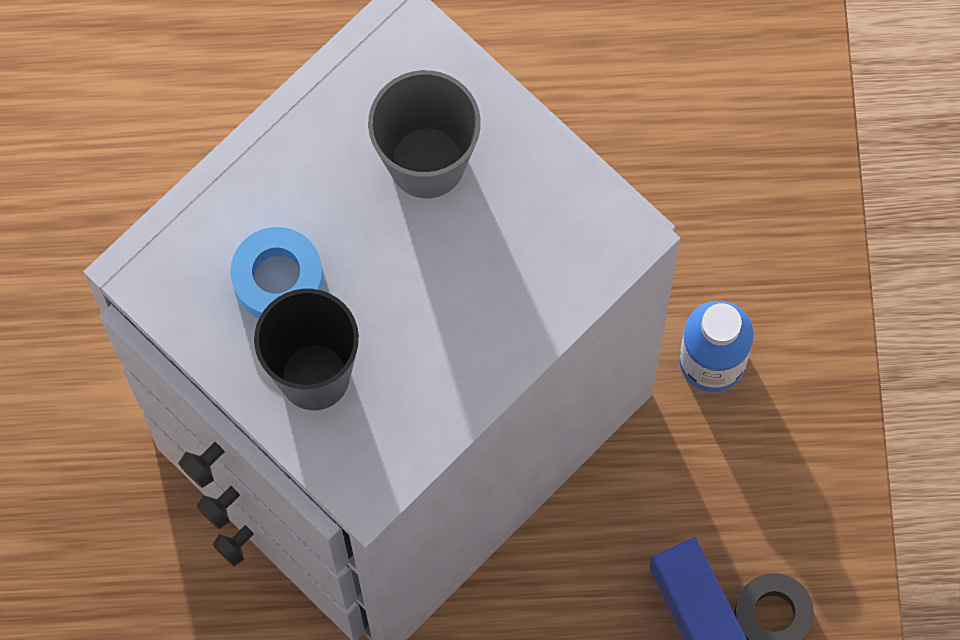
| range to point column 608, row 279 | 2.1 meters |
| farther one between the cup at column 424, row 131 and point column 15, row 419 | point column 15, row 419 |
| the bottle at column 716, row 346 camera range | 2.5 meters |
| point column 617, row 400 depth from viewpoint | 2.4 meters |
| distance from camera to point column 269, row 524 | 2.3 meters |
